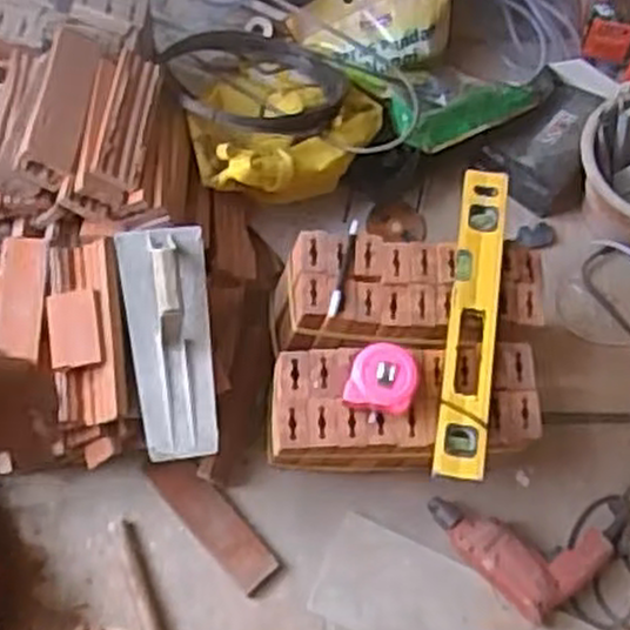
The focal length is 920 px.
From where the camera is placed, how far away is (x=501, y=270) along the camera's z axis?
4.142ft

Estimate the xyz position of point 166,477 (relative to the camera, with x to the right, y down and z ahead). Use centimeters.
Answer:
(-21.6, 23.6, 135.4)

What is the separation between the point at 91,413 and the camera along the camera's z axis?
118.0 centimetres

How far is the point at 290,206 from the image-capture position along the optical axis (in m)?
1.539

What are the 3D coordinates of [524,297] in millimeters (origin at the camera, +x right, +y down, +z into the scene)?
(290, -24, 1269)

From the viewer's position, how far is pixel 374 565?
1.324 meters

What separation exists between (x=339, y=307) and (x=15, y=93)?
22.66 inches

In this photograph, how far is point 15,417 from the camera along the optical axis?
64.2 centimetres

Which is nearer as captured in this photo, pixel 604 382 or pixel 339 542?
pixel 339 542

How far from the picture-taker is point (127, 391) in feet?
3.940

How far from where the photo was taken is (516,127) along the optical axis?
1546mm

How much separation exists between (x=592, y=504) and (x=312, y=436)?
482mm

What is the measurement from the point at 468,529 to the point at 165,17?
1.050m

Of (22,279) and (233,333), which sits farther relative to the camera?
(233,333)

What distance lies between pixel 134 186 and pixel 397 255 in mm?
375

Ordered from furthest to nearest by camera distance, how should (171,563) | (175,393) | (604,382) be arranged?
(604,382)
(171,563)
(175,393)

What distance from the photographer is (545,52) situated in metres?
1.702

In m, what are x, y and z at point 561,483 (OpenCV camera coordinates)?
(0.371, 0.253, 1.398)

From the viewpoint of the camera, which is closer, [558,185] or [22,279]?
[22,279]

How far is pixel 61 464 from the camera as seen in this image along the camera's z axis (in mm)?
1331

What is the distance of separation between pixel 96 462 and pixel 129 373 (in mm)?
169

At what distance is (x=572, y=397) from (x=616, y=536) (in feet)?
0.714

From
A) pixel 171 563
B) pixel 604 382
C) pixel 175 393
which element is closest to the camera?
pixel 175 393
